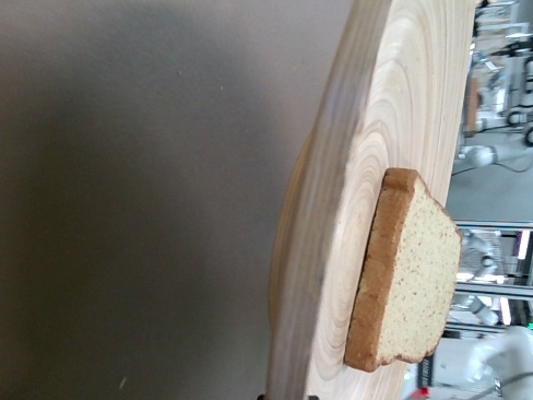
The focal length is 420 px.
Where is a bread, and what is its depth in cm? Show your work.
Position in the image: (413, 253)
Endpoints: (389, 361), (428, 191)
Size in pixels = sqrt((428 - 389)^2 + (361 - 191)^2) = 174 px
Physical size: about 8.8 cm
Distance from the camera = focal length * physical size / size in pixels = 420 * 8.8 / 174 = 21.2 cm
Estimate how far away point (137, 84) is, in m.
0.20
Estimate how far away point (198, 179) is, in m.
0.26
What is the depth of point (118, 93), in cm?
19.1
